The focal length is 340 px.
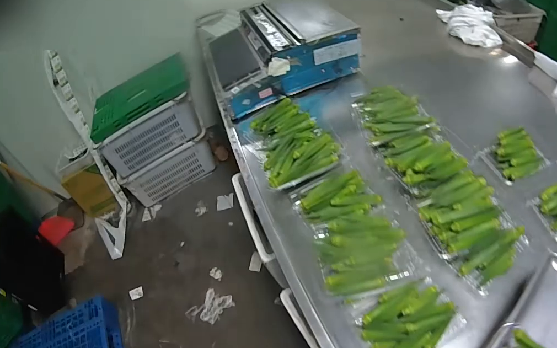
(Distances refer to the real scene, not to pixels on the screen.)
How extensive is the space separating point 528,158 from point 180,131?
1.555 metres

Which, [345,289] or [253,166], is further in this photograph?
[253,166]

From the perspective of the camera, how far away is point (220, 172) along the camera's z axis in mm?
1989

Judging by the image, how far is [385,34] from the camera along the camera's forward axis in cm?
139.0

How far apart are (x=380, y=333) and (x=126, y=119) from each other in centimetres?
150.2

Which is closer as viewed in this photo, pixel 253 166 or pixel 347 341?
pixel 347 341

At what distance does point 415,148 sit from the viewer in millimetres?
696

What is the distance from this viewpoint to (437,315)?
0.484 metres

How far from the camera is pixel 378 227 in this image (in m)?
0.567

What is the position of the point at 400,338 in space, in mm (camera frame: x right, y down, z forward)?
(183, 265, 473)

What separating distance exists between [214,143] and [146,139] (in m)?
0.497

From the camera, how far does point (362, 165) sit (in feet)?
2.701

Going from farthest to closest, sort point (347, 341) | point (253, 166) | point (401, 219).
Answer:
point (253, 166)
point (401, 219)
point (347, 341)

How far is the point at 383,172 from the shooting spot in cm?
75.9

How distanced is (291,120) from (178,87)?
3.728ft

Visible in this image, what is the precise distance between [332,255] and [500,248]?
31.5 centimetres

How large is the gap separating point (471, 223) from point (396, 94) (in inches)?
16.93

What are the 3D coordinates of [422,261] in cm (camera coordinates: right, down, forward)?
(26.0, 16.1, 56.9)

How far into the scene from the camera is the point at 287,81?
957mm

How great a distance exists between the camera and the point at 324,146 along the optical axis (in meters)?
0.765

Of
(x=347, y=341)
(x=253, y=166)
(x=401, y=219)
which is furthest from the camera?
(x=253, y=166)

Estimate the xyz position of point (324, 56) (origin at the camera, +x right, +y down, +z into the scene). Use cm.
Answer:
(11.5, -33.6, 93.3)
